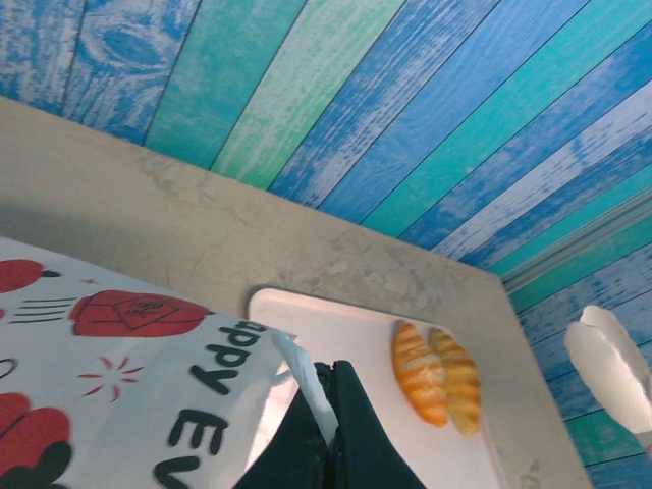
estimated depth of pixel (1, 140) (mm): 406
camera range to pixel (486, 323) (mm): 775
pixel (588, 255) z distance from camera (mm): 839
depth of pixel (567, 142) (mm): 644
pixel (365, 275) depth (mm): 636
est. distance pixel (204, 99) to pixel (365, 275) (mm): 345
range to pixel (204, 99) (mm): 497
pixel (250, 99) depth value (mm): 507
